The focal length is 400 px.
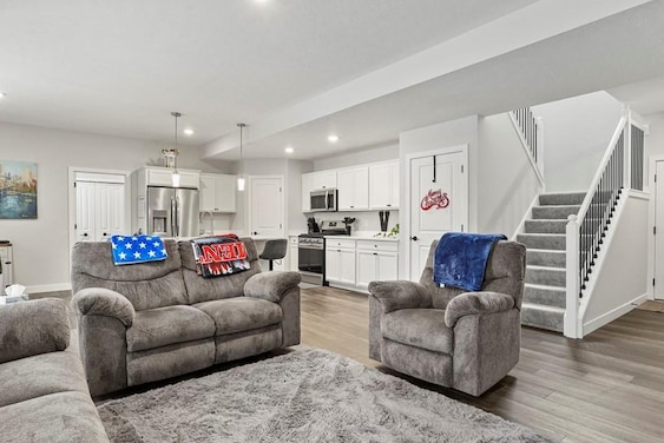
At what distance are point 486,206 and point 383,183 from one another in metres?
1.94

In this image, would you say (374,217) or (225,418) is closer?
(225,418)

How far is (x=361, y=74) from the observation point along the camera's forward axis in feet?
13.6

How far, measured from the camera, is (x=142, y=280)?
10.4 ft

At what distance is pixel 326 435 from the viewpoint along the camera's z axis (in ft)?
6.56

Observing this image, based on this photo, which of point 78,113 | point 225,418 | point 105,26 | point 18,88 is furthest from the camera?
point 78,113

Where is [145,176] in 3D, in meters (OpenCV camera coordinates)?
(-3.06, -0.74, 6.55)

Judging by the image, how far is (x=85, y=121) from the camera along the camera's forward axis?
5854 mm

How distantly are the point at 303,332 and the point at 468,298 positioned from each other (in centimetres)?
199

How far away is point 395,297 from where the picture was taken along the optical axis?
2.92m

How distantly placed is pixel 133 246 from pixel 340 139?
12.3 ft

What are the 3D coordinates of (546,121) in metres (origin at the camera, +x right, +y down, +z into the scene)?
(3.60, -1.67, 6.75)

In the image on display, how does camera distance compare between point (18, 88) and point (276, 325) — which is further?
point (18, 88)

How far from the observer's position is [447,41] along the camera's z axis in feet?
11.0

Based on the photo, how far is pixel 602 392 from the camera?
2.58 meters

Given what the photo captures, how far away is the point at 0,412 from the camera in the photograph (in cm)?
127

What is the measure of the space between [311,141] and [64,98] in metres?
3.26

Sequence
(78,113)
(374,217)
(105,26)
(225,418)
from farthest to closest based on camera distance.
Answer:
(374,217) > (78,113) > (105,26) > (225,418)

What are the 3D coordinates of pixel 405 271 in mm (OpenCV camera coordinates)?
(1005, 691, 5471)

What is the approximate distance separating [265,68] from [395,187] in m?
2.99

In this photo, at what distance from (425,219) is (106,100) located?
13.9ft

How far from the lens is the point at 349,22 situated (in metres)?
3.03

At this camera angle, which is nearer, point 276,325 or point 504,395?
point 504,395
